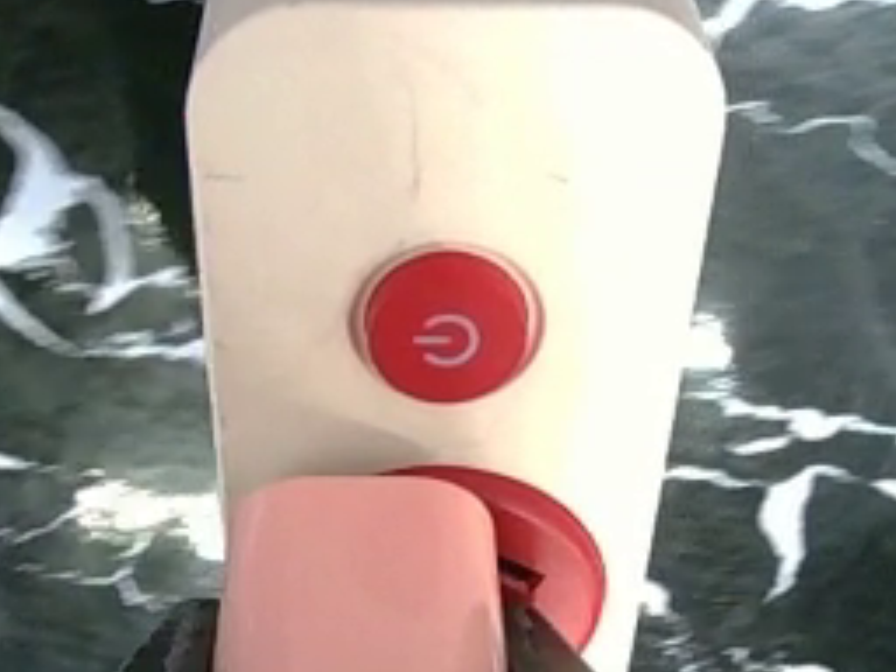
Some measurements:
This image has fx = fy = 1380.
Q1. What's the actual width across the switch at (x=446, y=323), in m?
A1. Best guess: 0.016 metres.

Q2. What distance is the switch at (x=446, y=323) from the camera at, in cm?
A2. The depth is 12.5 centimetres.

